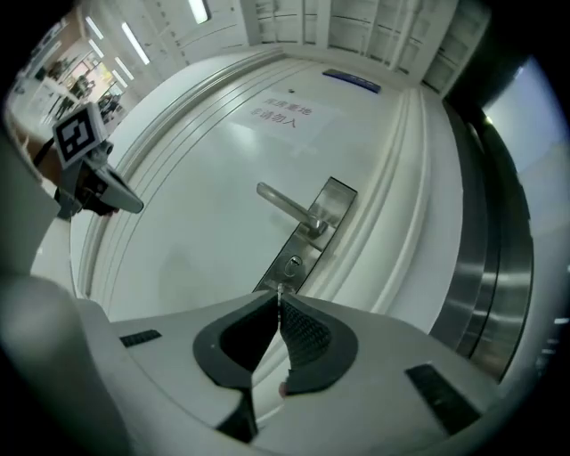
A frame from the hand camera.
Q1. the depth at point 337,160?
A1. 298 mm

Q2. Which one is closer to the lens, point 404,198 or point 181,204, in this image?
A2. point 404,198

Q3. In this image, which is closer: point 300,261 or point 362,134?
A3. point 300,261

